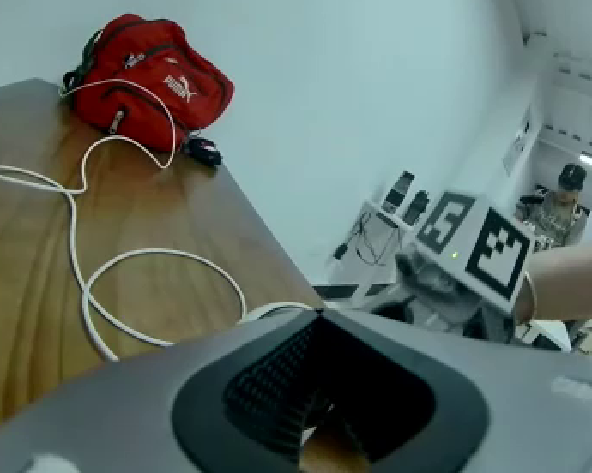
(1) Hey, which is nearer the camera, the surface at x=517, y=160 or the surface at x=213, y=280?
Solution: surface at x=213, y=280
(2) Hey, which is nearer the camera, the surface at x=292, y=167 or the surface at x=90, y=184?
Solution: surface at x=90, y=184
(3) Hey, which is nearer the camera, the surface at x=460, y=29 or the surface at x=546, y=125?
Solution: surface at x=460, y=29
